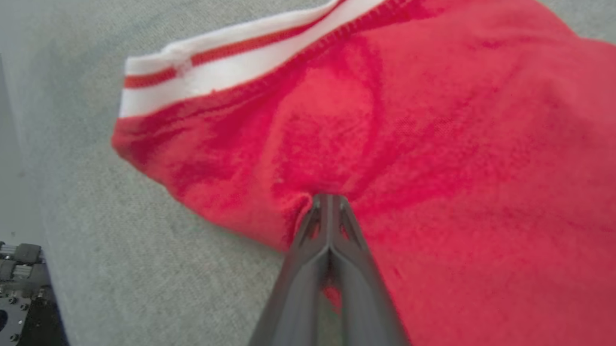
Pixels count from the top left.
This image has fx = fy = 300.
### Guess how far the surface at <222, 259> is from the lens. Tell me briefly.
About 0.112 m.

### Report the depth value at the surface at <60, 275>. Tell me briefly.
0.120 m.

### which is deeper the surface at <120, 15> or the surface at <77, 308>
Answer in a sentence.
The farther one is the surface at <120, 15>.

